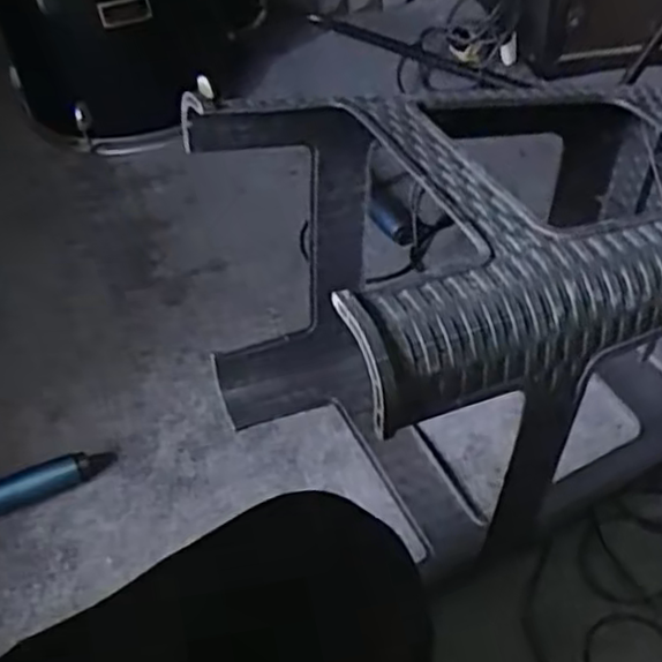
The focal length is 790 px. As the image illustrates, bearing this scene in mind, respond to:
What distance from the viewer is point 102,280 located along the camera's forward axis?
1.06 m

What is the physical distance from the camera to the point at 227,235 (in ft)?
3.56

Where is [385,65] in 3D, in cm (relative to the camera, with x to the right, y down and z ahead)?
(8.9, -42.0, 130.1)

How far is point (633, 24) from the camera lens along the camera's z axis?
4.207 feet

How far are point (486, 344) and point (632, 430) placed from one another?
44.7cm

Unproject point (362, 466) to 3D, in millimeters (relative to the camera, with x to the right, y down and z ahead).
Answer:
(33, 142, 812)

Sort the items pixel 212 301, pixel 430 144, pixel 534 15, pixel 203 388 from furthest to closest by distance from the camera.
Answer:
pixel 534 15 → pixel 212 301 → pixel 203 388 → pixel 430 144

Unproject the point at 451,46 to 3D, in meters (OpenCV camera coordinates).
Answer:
(0.202, -0.469, 1.353)

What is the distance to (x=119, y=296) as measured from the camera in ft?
3.40

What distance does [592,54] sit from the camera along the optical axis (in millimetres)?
1306

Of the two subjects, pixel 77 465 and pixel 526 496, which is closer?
pixel 526 496

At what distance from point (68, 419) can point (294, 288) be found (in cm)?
31.1

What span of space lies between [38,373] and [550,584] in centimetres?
62.4

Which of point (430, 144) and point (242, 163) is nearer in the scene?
point (430, 144)

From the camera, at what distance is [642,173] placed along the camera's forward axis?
84.8 cm

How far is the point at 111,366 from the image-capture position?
0.94m

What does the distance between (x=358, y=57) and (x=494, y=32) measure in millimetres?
221

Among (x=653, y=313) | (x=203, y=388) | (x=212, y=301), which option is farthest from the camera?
(x=212, y=301)

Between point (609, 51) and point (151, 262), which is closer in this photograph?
point (151, 262)

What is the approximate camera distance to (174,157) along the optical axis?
1222 millimetres

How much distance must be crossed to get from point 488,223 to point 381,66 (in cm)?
84.2

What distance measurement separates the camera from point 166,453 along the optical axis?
33.43 inches

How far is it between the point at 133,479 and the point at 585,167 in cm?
59.3
